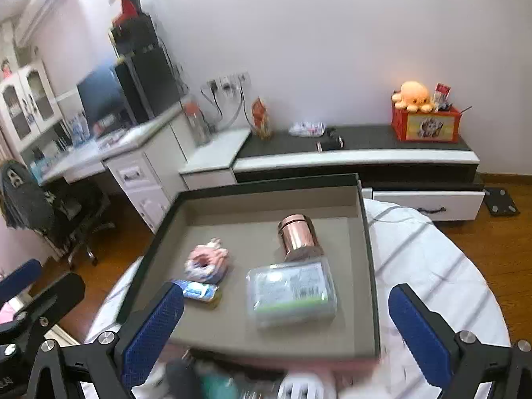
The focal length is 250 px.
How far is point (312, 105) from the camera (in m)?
1.23
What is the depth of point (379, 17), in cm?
81.6
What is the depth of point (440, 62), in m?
0.89
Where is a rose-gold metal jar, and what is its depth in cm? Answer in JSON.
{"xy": [296, 232], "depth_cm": 28.1}
